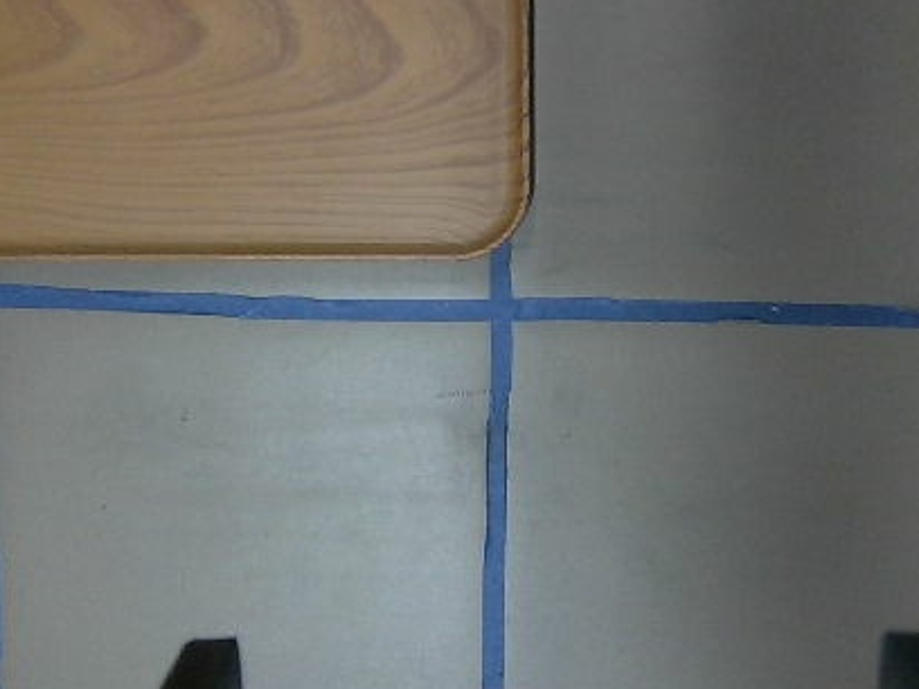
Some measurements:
- Is the tray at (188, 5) within a radius of 81 cm around the gripper fingertips?
- yes
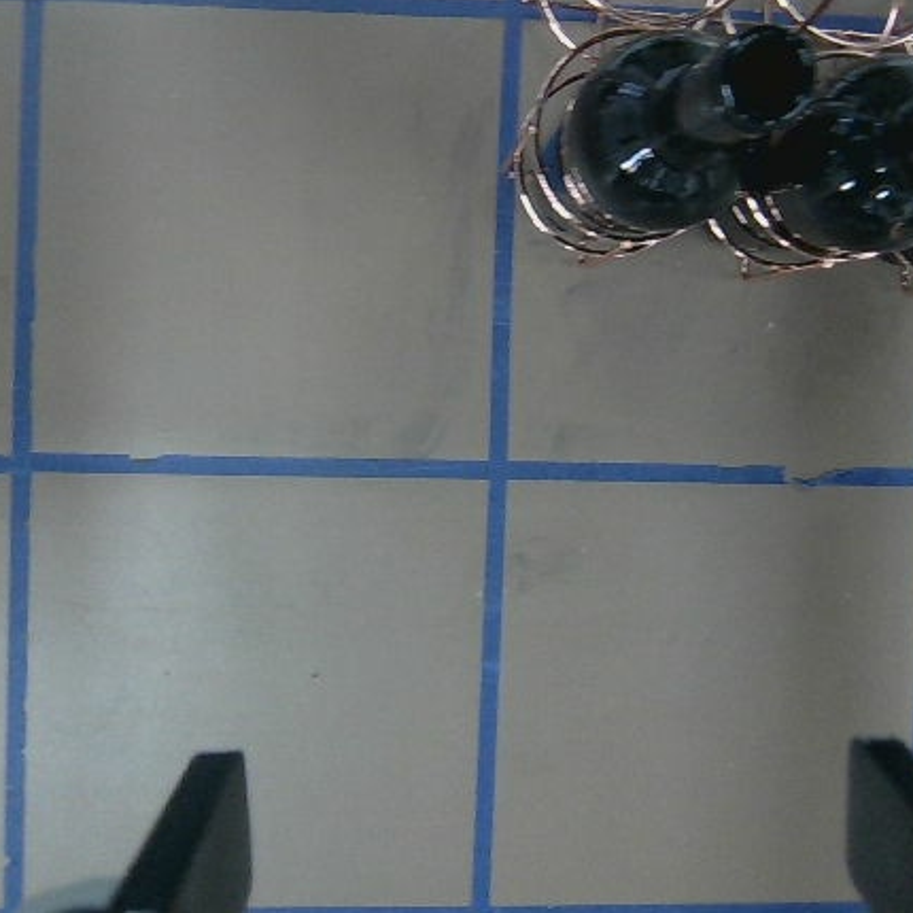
- Is the bottle at (659, 126) within a radius of 10 cm around the gripper fingertips?
- no
